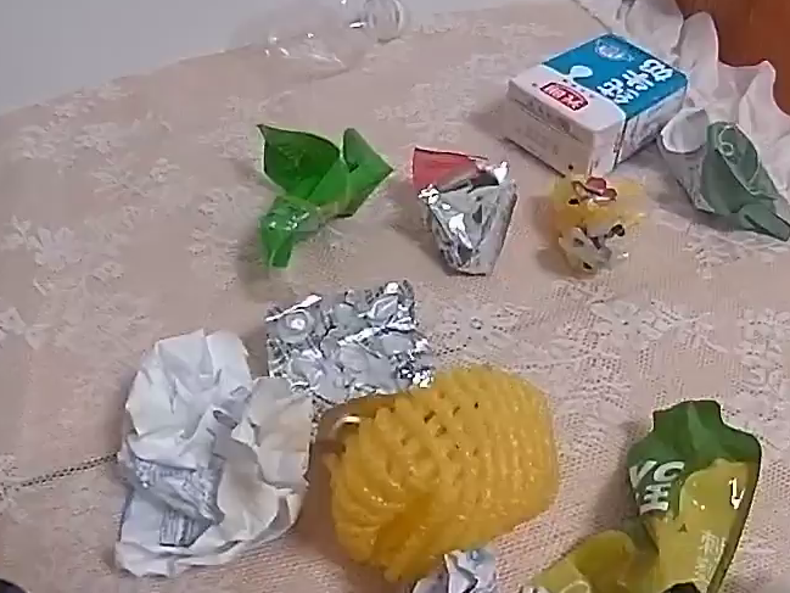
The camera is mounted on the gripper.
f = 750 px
1. Say the depth of the green wrapper @ 324,184. Measure in mm. A rough figure will do.
333 millimeters
2. How wide is the silver foil wrapper @ 472,206 where the fingers would close on it? Measure in mm. A rough figure will do.
41 millimeters
3. What's the depth to the silver foil wrapper @ 472,206? Measure in mm. A rough figure will do.
344 millimeters
4. what is distance between the silver foil wrapper @ 472,206 and the green wrapper @ 324,184
Measure in mm. A rough figure will do.
71 millimeters
